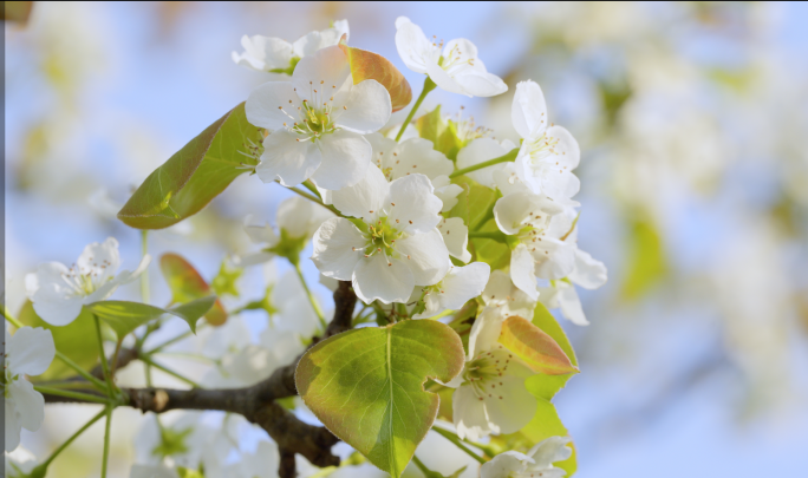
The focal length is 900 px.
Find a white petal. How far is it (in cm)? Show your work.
Position in the image: (287, 158)
Opposite edges: (255, 168), (321, 156)
Span in the image = sqrt((321 - 255)^2 + (168 - 156)^2) = 67 px
Actual span ≈ 1.4 cm
Depth = focal length * actual span / span in the image = 900 * 1.4 / 67 = 18.8 cm
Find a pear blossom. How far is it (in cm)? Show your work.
Position in the image: (318, 122)
Opposite edges: (265, 182), (367, 79)
Span in the image = sqrt((367 - 265)^2 + (182 - 79)^2) = 145 px
Actual span ≈ 3.1 cm
Depth = focal length * actual span / span in the image = 900 * 3.1 / 145 = 19.2 cm
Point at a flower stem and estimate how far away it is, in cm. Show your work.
Position in the image: (65, 445)
Opposite edges: (31, 475), (105, 408)
Span in the image = sqrt((105 - 31)^2 + (475 - 408)^2) = 100 px
Actual span ≈ 2.5 cm
Depth = focal length * actual span / span in the image = 900 * 2.5 / 100 = 22.5 cm
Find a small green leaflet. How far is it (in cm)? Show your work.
Position in the image: (194, 174)
Opposite edges: (130, 226), (252, 125)
Span in the image = sqrt((252 - 130)^2 + (226 - 125)^2) = 158 px
Actual span ≈ 3.5 cm
Depth = focal length * actual span / span in the image = 900 * 3.5 / 158 = 19.9 cm
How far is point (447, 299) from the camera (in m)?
0.191
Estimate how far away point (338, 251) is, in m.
0.195
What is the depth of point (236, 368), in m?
0.266
